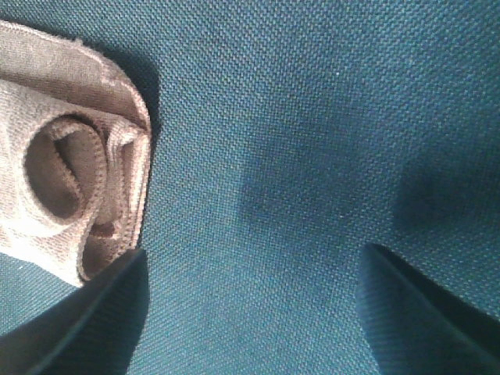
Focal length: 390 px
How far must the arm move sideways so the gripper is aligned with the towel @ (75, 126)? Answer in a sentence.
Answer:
Measured sideways from the fingers, the position of the towel @ (75, 126) is 2.4 in to the left.
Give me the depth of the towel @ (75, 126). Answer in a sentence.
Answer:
The camera is separated from the towel @ (75, 126) by 5.5 in.
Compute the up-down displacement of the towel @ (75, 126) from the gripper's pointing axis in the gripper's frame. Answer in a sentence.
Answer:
In the tool frame, the up-or-down offset from the tool line to the towel @ (75, 126) is 1.5 in up.
